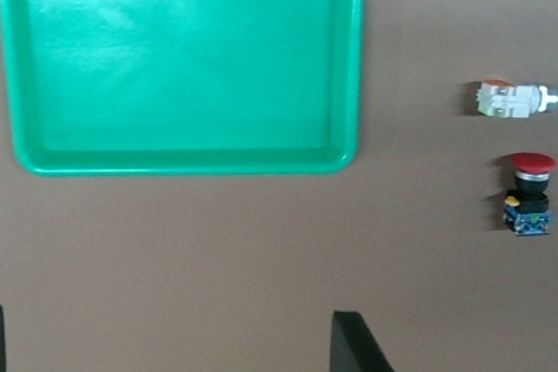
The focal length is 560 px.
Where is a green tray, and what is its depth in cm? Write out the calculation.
Pixel: (180, 37)
Edges: (4, 47), (361, 34)
Size in pixels = sqrt((361 - 4)**2 + (47 - 34)**2) = 357 px
Actual size ~ 33.7 cm
Depth = focal length * actual size / size in pixels = 560 * 33.7 / 357 = 52.9 cm
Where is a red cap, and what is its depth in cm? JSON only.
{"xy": [534, 163], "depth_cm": 53.2}
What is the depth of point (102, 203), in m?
0.588
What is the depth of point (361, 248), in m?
0.588
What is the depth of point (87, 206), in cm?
58.9
